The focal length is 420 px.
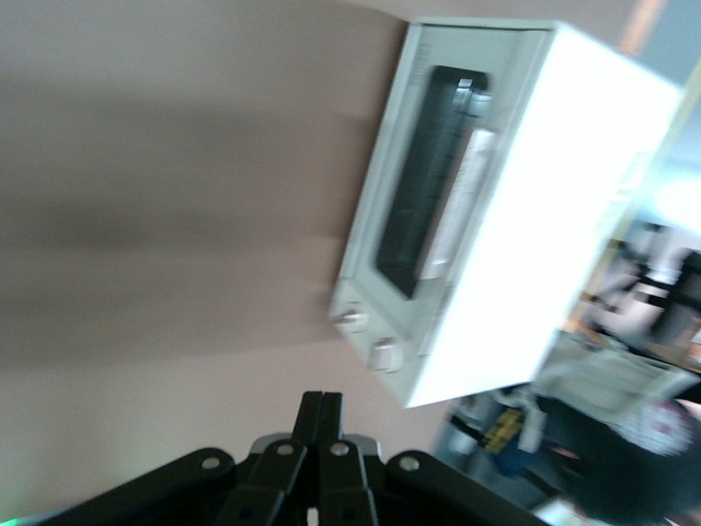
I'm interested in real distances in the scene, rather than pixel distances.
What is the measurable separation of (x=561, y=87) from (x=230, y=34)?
0.933 feet

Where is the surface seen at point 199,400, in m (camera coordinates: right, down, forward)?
(-0.202, 0.178, 0.546)

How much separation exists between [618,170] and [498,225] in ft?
0.512

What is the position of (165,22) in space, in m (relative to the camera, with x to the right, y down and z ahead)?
(-0.158, -0.202, 0.349)

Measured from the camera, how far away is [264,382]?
589 mm

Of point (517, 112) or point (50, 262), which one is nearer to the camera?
point (517, 112)

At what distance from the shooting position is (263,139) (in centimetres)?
43.5

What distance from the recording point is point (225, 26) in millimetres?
372

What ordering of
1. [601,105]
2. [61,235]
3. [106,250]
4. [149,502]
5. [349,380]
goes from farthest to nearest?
1. [349,380]
2. [106,250]
3. [61,235]
4. [601,105]
5. [149,502]

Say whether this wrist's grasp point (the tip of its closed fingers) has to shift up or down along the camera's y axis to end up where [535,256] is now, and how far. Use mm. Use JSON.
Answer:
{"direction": "up", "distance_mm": 60}

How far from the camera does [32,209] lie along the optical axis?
0.361 m

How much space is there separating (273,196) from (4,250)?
9.71 inches

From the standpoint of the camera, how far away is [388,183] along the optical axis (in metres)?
0.484

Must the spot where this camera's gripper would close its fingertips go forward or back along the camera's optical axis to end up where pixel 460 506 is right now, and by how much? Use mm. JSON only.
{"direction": "back", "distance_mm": 69}

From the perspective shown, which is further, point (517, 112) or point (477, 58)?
point (477, 58)

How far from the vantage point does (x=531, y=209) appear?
37.2 centimetres

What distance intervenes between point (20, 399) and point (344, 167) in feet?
1.386

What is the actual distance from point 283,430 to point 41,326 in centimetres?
37.2

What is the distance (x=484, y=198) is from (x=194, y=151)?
0.274m

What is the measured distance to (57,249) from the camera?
1.261 feet

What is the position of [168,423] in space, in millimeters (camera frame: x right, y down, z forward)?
(-240, 205, 537)

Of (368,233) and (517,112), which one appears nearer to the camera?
(517,112)

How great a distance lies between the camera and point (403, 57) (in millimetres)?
444

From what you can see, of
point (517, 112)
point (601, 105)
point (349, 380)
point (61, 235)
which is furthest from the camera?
point (349, 380)

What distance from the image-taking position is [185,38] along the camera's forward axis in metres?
0.361

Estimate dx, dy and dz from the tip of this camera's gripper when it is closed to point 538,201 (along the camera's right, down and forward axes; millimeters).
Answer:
(171, -109, 216)

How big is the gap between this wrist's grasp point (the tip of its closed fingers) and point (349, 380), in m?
0.545
